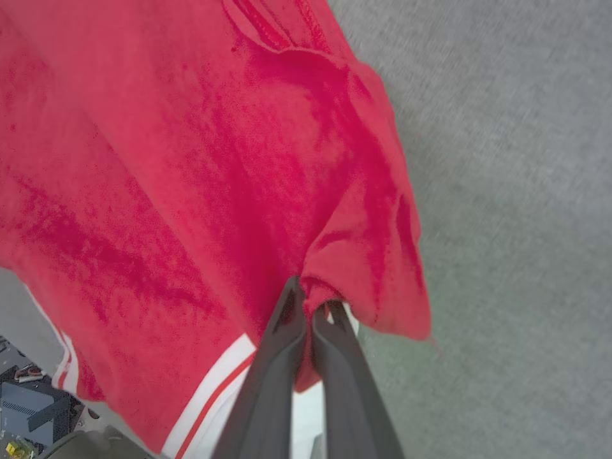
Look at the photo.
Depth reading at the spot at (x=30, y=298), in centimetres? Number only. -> 21.4
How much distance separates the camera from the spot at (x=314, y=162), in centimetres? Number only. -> 13.9
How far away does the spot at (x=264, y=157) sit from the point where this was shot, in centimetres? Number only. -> 15.3
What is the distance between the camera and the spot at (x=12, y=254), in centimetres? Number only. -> 18.8
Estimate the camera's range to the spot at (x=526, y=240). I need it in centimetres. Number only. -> 15.8
